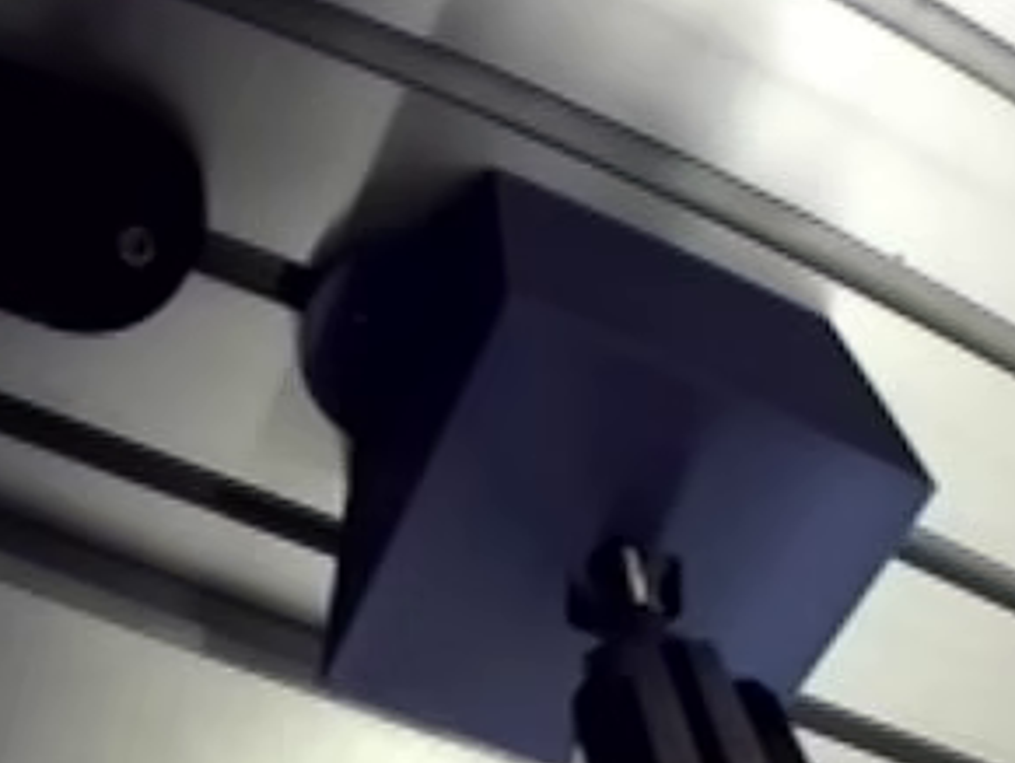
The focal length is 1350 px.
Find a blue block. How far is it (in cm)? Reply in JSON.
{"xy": [582, 390], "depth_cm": 19.6}
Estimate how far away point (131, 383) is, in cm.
27.0
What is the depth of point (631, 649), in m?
0.17
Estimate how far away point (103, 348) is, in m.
0.27
